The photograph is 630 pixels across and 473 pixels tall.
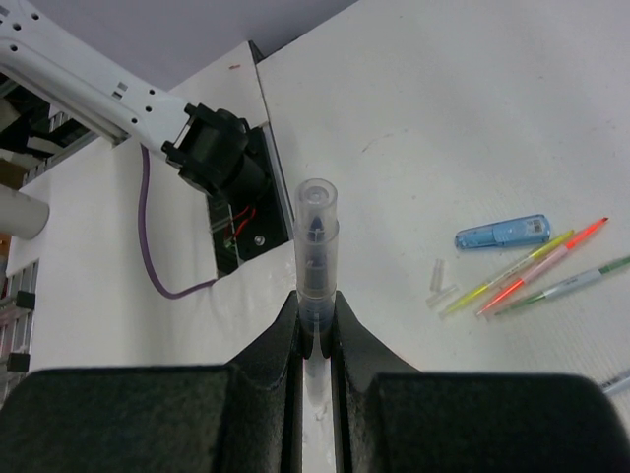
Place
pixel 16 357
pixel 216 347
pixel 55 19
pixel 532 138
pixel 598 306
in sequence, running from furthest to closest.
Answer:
pixel 16 357 > pixel 55 19 > pixel 216 347 > pixel 532 138 > pixel 598 306

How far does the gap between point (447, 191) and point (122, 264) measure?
493 mm

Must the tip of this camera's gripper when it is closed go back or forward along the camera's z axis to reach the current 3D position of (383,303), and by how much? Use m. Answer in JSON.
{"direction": "forward", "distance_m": 0.261}

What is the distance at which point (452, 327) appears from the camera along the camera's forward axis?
1.222ft

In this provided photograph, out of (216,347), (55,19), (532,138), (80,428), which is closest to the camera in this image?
(80,428)

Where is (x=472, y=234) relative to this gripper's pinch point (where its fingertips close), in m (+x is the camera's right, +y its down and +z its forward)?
(0.150, -0.026, 0.234)

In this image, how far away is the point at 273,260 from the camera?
480 millimetres

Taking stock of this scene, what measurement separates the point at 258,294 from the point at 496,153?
315mm

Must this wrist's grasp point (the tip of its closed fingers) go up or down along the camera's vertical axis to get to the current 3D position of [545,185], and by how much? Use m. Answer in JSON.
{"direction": "up", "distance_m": 0.074}

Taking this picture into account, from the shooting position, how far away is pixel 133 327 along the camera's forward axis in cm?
54.7

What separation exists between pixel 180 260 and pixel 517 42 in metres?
0.514

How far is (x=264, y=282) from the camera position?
0.476m

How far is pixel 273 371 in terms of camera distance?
75mm

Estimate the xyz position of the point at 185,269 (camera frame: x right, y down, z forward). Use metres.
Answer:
(-0.192, 0.038, 0.541)

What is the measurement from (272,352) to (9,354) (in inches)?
28.75

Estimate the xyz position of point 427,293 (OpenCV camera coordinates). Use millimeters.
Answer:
(107, 51, 394)

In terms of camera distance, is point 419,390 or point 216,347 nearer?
point 419,390

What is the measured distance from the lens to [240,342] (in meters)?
0.462

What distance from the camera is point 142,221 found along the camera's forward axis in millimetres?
603

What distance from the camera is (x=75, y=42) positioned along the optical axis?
345 mm

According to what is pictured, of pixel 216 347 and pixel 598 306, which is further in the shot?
pixel 216 347

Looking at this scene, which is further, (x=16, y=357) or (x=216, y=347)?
(x=16, y=357)

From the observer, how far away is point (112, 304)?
58.2cm

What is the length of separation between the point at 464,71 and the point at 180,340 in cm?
49.0

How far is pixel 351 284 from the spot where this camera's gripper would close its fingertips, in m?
0.287

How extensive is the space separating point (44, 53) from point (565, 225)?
1.635ft

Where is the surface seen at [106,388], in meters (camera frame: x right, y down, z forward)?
(-0.019, 0.013, 0.033)
